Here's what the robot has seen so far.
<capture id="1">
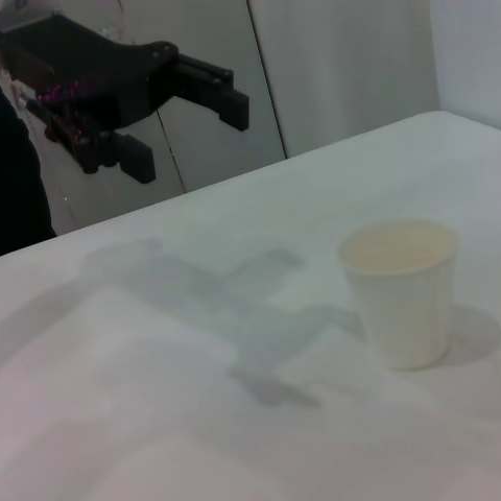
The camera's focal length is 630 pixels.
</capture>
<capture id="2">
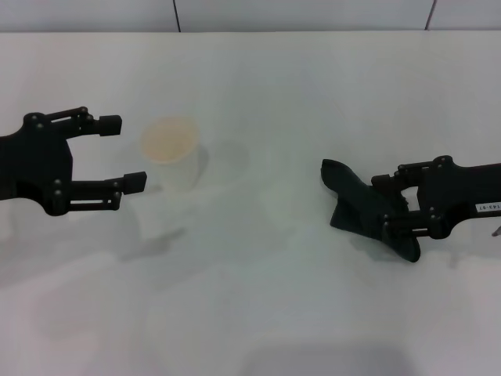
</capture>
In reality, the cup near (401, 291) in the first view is 5.7 cm wide.
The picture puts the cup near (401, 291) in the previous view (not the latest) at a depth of 36.6 cm.
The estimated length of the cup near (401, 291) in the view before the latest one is 9.5 cm.
